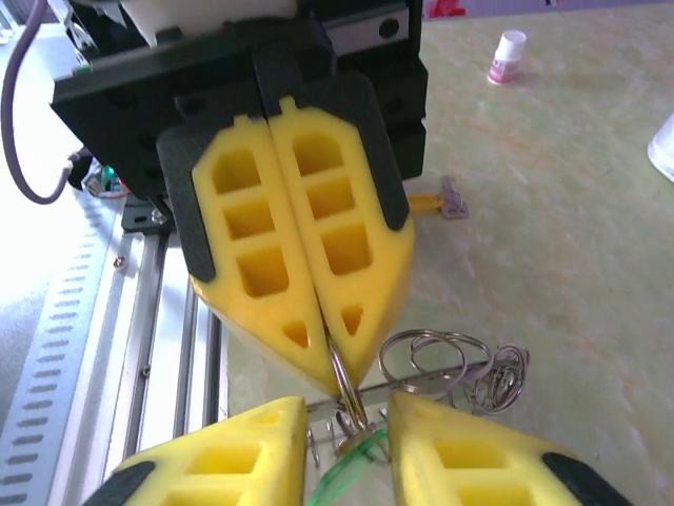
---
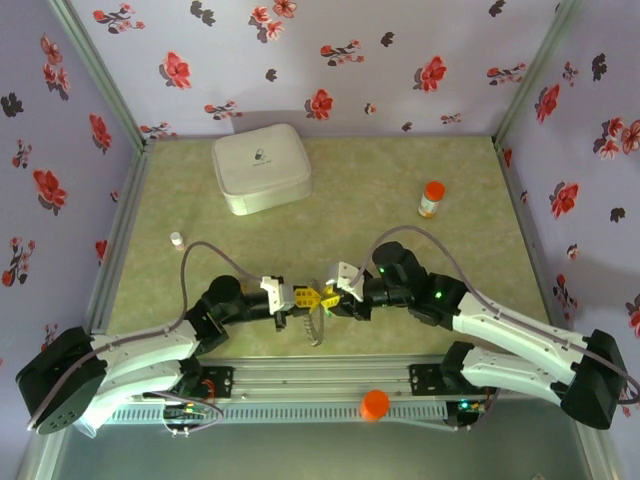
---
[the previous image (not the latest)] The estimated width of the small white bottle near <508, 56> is 0.028m.
